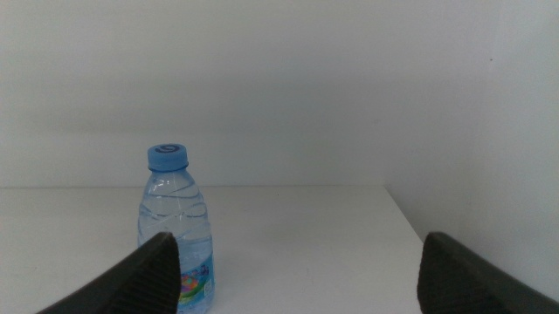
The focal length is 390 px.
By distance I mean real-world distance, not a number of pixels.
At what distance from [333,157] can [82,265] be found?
0.386 meters

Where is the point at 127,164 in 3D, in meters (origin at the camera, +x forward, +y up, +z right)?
(0.627, -0.009, -0.231)

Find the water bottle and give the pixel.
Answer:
[177, 231]

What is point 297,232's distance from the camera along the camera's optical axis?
0.516 metres

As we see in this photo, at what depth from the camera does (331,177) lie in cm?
65.2

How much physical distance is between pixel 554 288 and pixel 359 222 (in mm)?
234

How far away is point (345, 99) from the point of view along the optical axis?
60.4cm

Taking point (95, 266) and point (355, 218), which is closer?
point (95, 266)

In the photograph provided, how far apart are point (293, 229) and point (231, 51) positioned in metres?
0.268

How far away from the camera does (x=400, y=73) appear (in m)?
0.594

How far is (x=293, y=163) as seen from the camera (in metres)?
0.639

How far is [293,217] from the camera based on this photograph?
555 mm

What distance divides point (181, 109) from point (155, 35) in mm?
110

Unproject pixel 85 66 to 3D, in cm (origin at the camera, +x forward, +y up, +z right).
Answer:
(56.9, 13.3, -27.1)

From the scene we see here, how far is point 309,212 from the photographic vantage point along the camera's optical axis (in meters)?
0.570

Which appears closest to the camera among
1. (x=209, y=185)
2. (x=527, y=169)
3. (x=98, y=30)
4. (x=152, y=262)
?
(x=152, y=262)

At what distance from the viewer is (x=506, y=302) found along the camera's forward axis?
7.8cm

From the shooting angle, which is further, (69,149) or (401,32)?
(69,149)
